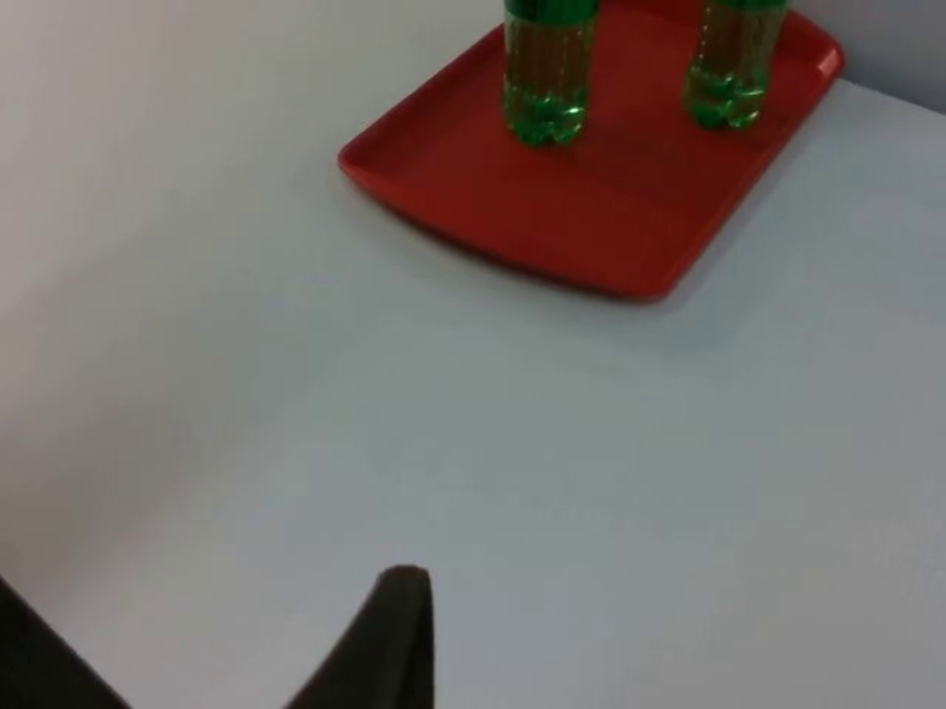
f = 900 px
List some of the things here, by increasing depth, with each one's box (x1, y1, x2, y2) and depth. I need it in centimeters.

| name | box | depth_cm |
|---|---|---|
| green plastic bottle | [504, 0, 599, 146] | 59.4 |
| red tray | [340, 0, 844, 300] | 60.9 |
| green plastic bottle | [684, 0, 788, 129] | 63.6 |

